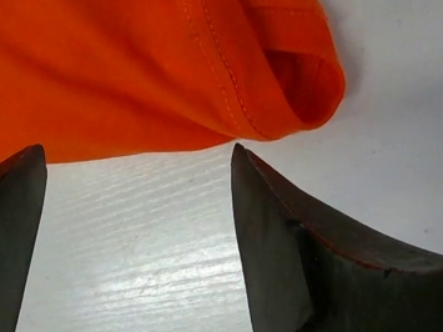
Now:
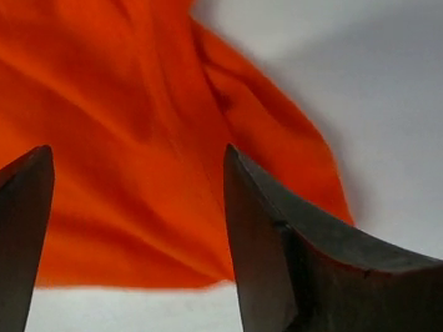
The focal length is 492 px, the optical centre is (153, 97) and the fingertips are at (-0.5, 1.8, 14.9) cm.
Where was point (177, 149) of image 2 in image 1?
[184, 0]
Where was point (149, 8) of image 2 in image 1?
out of view
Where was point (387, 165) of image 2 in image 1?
[377, 24]
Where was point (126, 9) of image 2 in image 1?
out of view
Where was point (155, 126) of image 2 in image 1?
out of view
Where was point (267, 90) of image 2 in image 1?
out of view
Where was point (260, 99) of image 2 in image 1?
out of view
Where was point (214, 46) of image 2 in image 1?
out of view
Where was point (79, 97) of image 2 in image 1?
out of view
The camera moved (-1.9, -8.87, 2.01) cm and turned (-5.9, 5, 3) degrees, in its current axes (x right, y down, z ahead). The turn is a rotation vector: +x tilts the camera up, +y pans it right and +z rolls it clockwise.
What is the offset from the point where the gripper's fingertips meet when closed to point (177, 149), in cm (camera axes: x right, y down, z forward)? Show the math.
Match in image 1: (184, 0)
Lens distortion: small
Corrected for the turn = (184, 0) rotated by (5.9, -5, -3) degrees = (135, -54)
Parallax in y = -54 - 149 = -203 px
Pixels from centre = -54 - 97 = -151 px
Depth = (focal length * move down - pixels from centre * move ahead) / parallax = (492 * (-8.87) - (-151) * 2.01) / (-203) = (-4364.04 - (-303.51)) / (-203) = -4060.53 / (-203) = 20.0 cm
Right of the camera = (x - centre x) * depth / focal length = (177 - 153) * 20.0 / 492 = 1.0 cm
Down from the camera = (y - centre y) * depth / focal length = (149 - 97) * 20.0 / 492 = 2.1 cm
Offset = (right, down, depth) - fingertips = (1.0, 2.1, 20.0) - (-0.5, 1.8, 14.9) = (1.5, 0.3, 5.1) cm
Between the fingers? no
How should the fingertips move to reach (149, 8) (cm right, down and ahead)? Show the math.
Match in image 1: out of view, so can't triangulate
Depth by eye ~ 20.1 cm
Right of the camera = (x - centre x) * depth / focal length = (149 - 153) * 20.1 / 492 = -0.2 cm
Down from the camera = (y - centre y) * depth / focal length = (8 - 97) * 20.1 / 492 = -3.6 cm
Offset = (right, down, depth) - fingertips = (-0.2, -3.6, 20.1) - (-0.5, 1.8, 14.9) = (0.3, -5.4, 5.2) cm
Between the fingers? no
